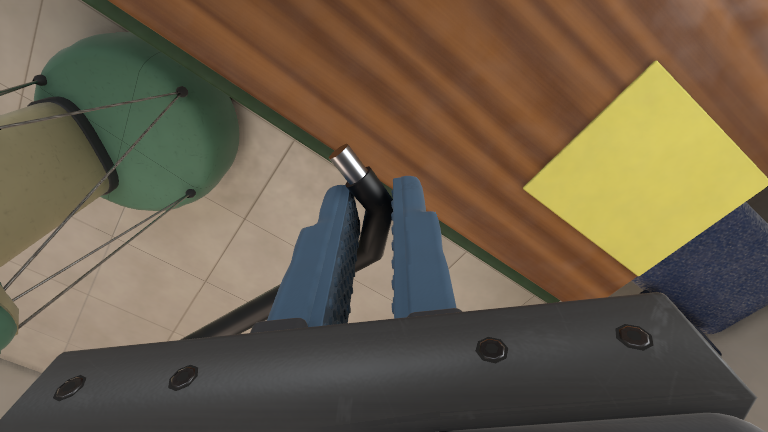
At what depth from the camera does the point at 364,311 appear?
5.639 feet

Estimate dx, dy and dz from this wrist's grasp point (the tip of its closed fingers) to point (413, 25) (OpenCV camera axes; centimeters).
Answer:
(3.8, -22.1, 29.5)

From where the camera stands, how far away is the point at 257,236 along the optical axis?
1513 millimetres

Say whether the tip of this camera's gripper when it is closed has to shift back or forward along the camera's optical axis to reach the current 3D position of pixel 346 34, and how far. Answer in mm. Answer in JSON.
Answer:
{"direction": "forward", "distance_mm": 301}

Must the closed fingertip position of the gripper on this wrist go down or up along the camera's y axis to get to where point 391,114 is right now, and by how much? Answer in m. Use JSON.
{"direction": "up", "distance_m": 0.130}

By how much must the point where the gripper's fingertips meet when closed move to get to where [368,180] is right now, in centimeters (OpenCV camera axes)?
(-0.2, -0.7, -1.7)

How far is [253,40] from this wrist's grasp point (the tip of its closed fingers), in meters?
0.403

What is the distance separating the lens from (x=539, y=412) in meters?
0.048

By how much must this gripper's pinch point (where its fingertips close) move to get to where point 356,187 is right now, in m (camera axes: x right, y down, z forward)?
(-0.007, -0.005, -0.017)

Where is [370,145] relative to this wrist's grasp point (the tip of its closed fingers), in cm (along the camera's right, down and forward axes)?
(-1.6, -9.3, 37.4)

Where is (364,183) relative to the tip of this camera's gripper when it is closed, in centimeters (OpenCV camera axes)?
(-0.4, -0.6, -1.7)

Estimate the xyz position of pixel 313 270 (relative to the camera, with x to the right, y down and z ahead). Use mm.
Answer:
(-19, 15, 102)

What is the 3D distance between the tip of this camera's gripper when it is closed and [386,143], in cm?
38.4

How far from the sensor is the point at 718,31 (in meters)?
0.445

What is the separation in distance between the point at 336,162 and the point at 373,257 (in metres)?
0.043

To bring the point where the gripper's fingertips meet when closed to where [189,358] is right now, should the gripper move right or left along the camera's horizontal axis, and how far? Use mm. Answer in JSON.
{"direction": "left", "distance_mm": 31}

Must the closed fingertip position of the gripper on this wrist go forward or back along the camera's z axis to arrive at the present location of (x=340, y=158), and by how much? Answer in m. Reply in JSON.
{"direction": "back", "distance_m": 0.021}

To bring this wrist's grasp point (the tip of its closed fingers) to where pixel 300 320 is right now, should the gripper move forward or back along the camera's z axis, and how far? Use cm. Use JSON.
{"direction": "back", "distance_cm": 7.0}

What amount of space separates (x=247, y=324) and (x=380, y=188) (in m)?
0.093
